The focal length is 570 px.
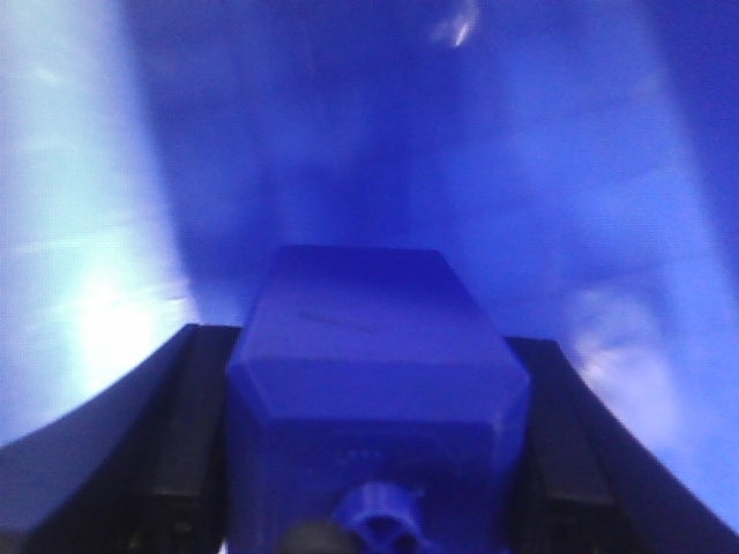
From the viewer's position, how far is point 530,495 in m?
0.08

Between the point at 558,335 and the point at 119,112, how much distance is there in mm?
170

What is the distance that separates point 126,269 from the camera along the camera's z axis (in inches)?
7.67

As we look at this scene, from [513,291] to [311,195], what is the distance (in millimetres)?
77

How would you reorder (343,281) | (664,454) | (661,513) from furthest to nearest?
(664,454) > (343,281) > (661,513)

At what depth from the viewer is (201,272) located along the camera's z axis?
0.641 feet

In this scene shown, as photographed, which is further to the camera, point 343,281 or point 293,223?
point 293,223

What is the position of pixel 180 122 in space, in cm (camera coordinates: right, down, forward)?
(-6.1, -4.5, 20.0)

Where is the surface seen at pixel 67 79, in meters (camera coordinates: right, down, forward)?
(-0.101, -0.061, 0.201)

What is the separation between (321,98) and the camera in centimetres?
20.1

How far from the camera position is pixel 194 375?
0.321 feet

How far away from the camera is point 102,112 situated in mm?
200

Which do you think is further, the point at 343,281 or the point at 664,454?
the point at 664,454

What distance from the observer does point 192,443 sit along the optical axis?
8.4cm

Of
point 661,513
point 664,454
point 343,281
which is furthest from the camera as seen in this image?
point 664,454

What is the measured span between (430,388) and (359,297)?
1.13 inches

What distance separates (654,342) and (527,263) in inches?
1.95

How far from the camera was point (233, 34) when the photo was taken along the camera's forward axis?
0.666ft

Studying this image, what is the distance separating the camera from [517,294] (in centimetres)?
19.5

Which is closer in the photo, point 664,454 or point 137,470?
point 137,470

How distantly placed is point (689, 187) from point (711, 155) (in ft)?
0.04

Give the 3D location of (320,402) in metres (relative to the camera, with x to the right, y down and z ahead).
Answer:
(-0.005, 0.020, 0.074)

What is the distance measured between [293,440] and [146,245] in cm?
14.0
